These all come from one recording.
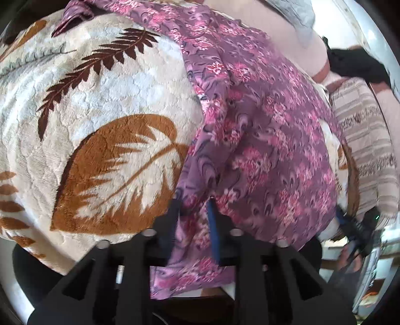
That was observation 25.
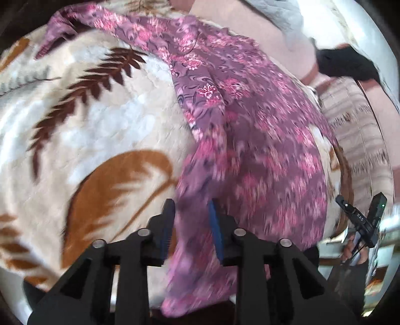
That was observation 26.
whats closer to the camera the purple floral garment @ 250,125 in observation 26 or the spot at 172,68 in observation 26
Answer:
spot at 172,68 in observation 26
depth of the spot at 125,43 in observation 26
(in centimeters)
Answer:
16.7
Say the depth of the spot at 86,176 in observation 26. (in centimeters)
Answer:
11.3
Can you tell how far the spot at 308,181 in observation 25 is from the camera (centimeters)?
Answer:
23.3
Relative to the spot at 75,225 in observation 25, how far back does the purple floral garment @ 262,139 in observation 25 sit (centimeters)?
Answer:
9.8
